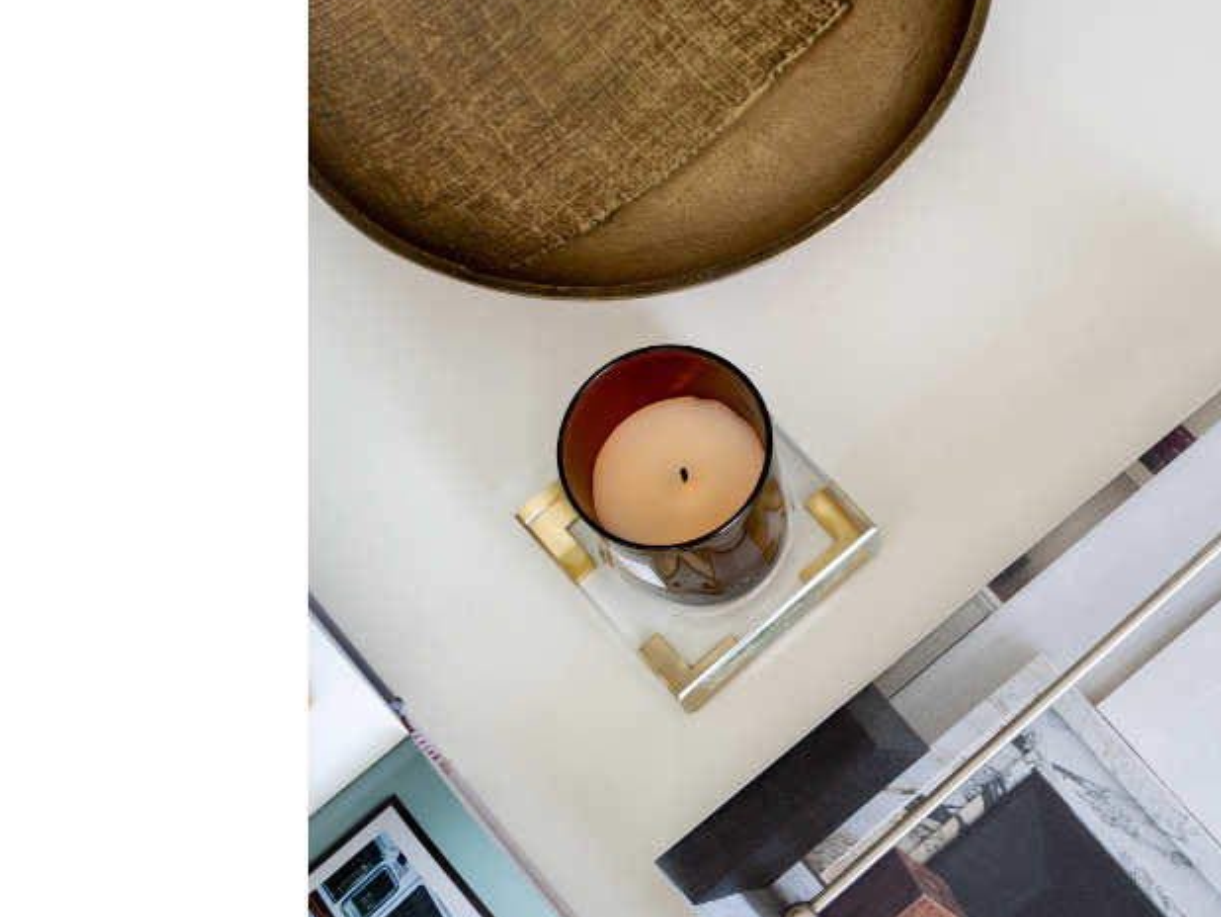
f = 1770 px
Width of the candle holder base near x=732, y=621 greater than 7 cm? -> yes
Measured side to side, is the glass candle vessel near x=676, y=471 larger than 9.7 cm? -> no
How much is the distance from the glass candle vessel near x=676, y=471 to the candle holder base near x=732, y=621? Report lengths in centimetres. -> approx 7.4 cm
